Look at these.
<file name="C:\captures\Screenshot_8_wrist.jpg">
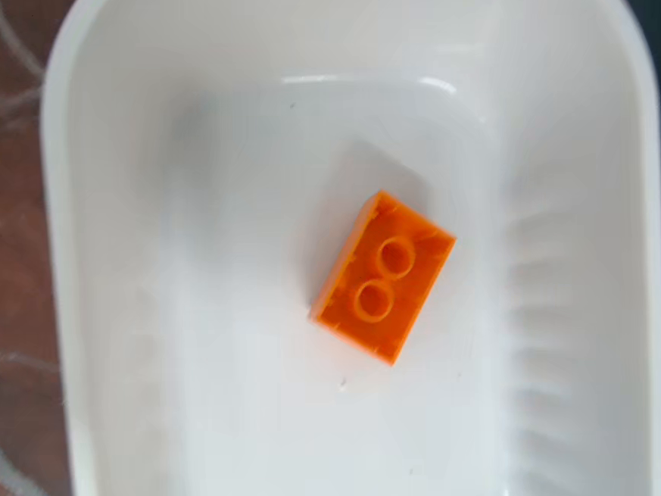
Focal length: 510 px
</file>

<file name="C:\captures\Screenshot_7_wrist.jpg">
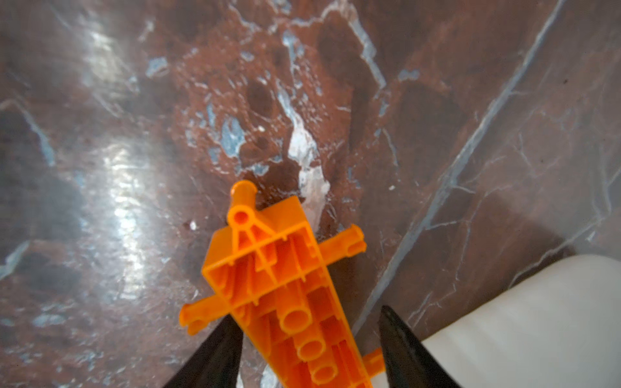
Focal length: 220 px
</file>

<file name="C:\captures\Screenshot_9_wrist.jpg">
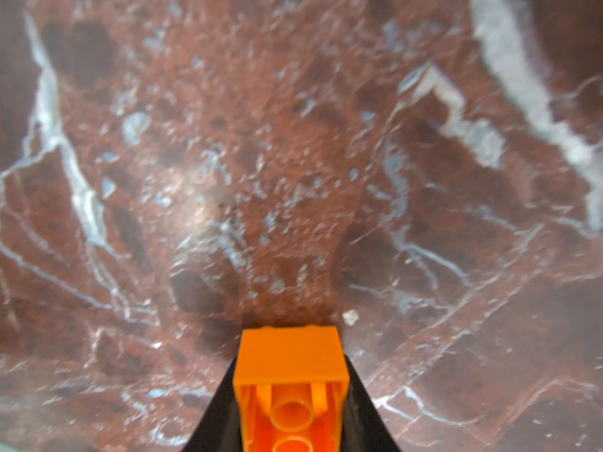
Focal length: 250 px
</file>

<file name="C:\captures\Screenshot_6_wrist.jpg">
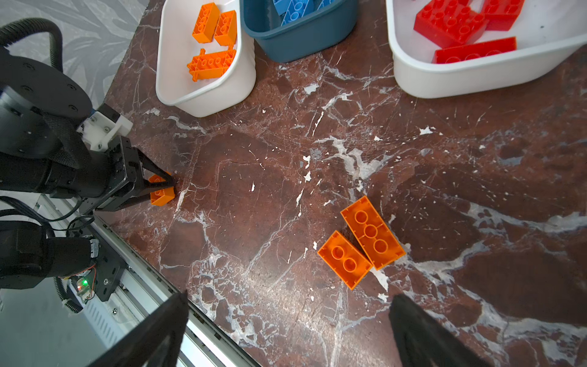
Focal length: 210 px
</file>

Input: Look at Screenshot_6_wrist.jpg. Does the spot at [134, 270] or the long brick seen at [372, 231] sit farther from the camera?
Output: the spot at [134, 270]
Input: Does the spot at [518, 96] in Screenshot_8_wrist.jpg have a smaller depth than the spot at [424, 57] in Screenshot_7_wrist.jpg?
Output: no
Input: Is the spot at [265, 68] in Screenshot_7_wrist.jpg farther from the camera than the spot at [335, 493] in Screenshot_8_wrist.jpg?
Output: no
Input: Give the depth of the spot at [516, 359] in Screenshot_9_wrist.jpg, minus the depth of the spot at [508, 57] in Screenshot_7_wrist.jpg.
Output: 23 millimeters
